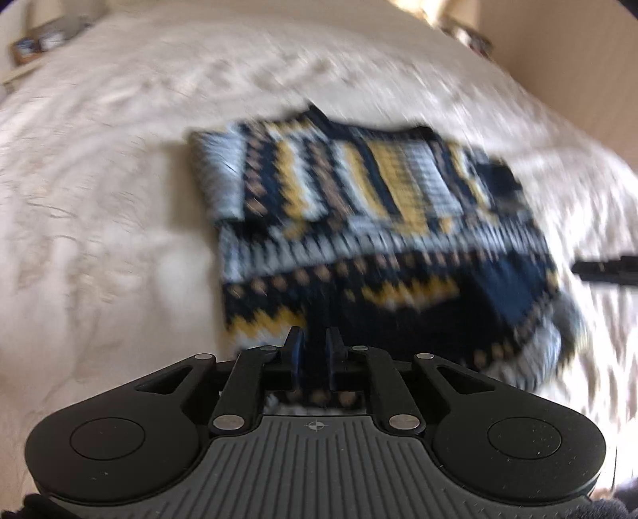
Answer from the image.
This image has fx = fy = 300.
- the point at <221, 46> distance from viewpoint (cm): 47.1
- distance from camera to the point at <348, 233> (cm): 24.5
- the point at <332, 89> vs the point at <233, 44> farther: point at <233, 44>
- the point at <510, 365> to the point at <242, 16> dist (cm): 106.0
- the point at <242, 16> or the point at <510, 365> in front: point at <510, 365>
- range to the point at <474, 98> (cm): 56.5
